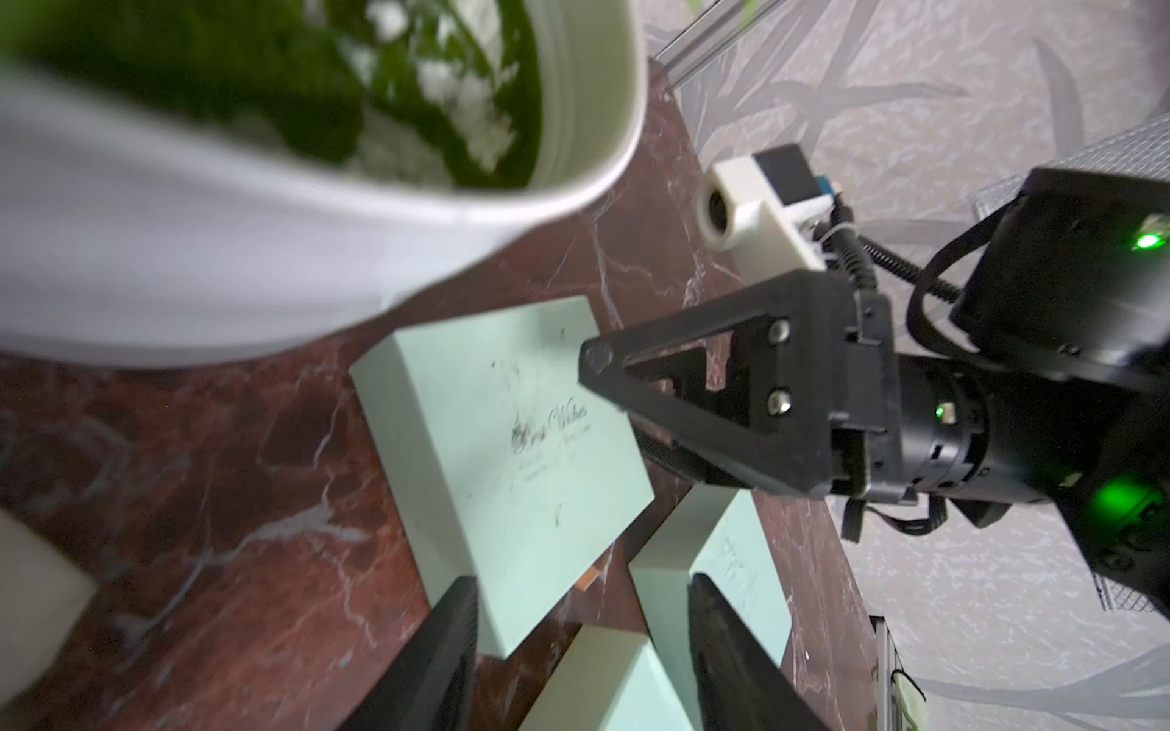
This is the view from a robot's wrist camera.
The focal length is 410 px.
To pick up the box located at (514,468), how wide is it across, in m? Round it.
0.09
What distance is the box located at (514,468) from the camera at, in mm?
134
